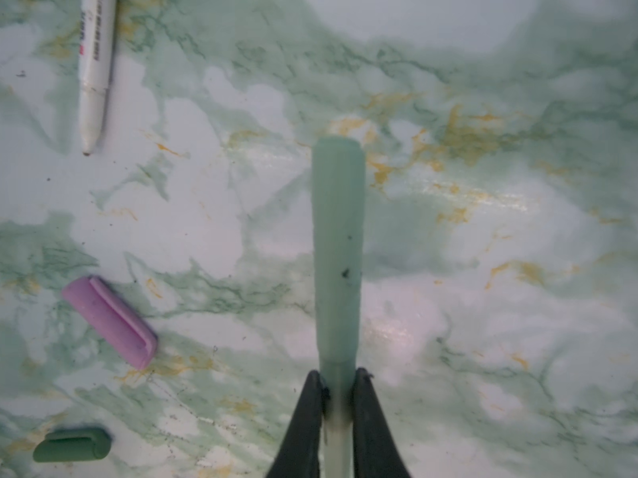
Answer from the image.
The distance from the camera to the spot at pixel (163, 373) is 0.170 m.
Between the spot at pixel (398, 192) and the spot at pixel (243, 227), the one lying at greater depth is the spot at pixel (243, 227).
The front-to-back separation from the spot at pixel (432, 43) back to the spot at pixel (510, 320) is 0.022 m.
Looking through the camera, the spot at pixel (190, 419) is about 0.177 m away.
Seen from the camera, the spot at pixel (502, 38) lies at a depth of 0.088 m.
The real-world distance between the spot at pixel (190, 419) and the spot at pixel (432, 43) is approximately 0.229 m.
